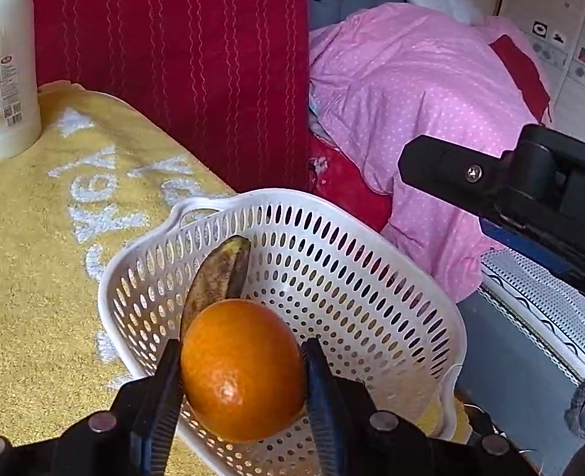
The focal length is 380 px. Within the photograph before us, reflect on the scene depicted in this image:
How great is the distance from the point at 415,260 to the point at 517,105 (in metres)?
0.63

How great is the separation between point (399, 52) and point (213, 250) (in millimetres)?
1178

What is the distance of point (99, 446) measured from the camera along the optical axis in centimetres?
6.0

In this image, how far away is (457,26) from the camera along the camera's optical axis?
47.67 inches

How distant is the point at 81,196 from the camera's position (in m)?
0.29

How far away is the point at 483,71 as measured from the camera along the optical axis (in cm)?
104.9

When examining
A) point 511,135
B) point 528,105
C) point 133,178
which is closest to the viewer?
point 133,178

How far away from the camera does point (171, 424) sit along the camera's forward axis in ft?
0.27

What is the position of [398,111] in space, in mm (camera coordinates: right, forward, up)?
(307, 1009, 353)

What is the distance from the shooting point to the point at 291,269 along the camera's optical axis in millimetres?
270

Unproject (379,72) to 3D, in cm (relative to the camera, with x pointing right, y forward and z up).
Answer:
(28.3, 108.9, 51.0)

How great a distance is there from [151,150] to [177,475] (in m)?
0.33

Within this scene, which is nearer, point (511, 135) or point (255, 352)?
point (255, 352)

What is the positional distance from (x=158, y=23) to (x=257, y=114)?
0.38 m

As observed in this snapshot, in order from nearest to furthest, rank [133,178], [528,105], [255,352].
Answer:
[255,352] < [133,178] < [528,105]

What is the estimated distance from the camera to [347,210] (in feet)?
3.87

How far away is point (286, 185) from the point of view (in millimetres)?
1197

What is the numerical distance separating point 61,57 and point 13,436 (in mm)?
753

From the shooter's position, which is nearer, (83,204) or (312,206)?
(312,206)

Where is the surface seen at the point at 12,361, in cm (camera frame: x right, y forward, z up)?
(-16.7, 17.5, -7.5)

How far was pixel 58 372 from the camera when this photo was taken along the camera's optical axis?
0.599 feet

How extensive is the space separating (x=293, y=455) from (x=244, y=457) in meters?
0.03

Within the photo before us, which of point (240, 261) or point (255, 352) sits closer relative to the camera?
point (255, 352)
